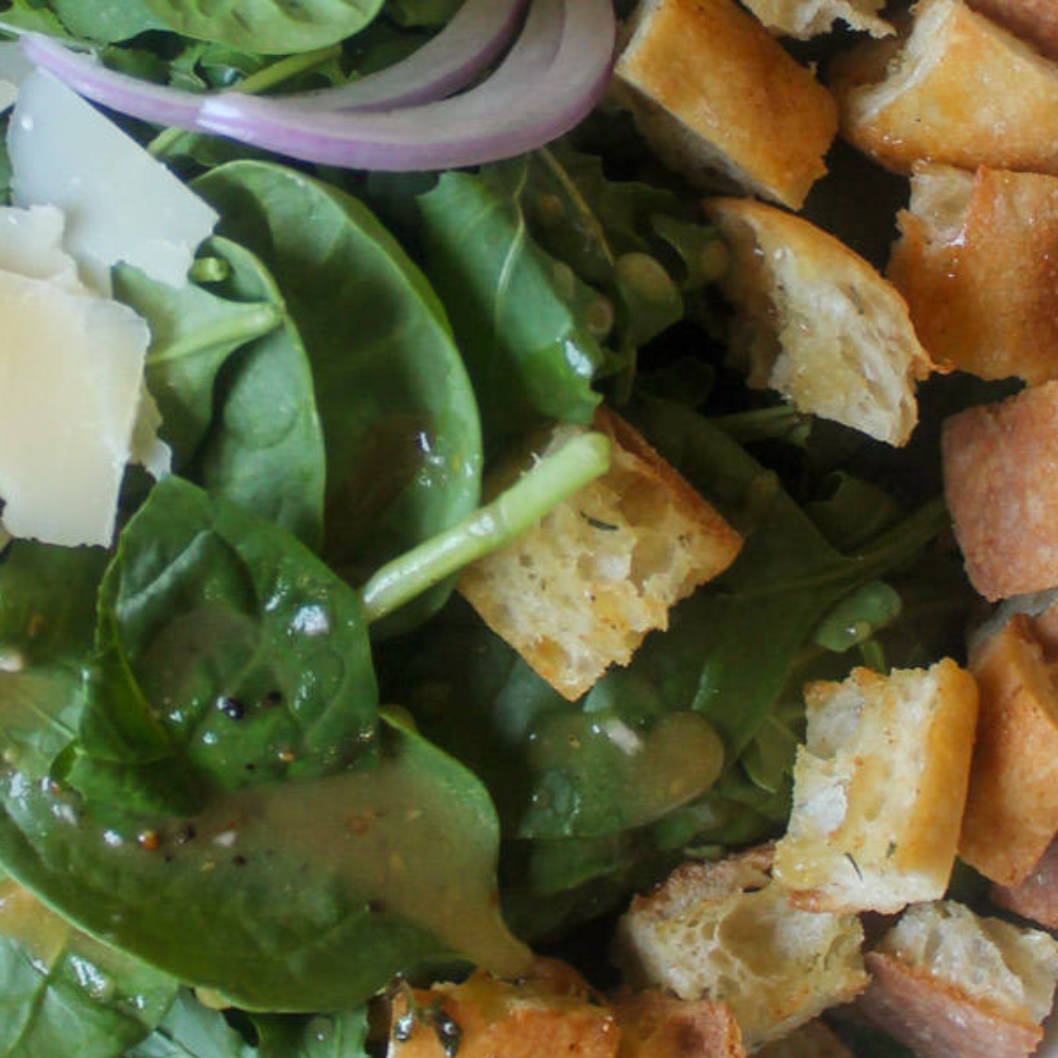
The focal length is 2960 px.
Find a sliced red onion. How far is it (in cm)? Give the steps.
Position in the image: (398, 132)
Opposite edges: (30, 55), (608, 74)
Size in pixels = √((608 - 30)² + (74 - 55)²) = 578 px
True size ≈ 6.4 cm
Depth = focal length · true size / size in pixels = 2960 · 6.4 / 578 = 32.8 cm
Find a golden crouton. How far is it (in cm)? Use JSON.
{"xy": [981, 102], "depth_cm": 33.5}
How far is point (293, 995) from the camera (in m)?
0.323
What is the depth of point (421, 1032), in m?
0.326
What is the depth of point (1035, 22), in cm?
33.9
